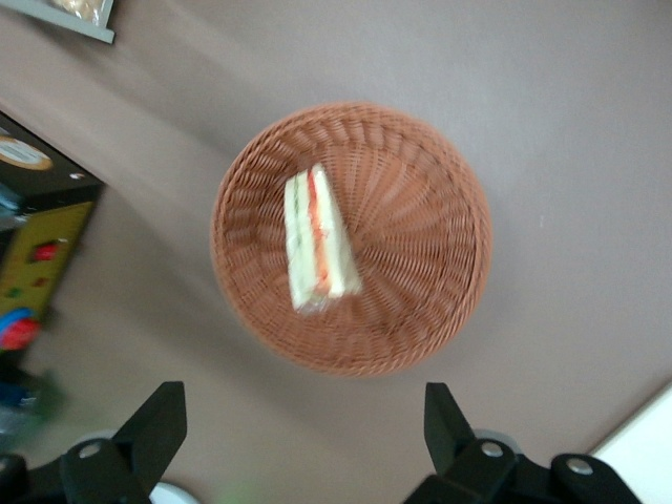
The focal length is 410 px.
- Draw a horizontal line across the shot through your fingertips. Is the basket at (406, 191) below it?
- no
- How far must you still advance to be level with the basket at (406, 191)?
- 29.2 centimeters
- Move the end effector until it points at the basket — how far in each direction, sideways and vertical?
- 8.7 centimeters right, 7.6 centimeters up
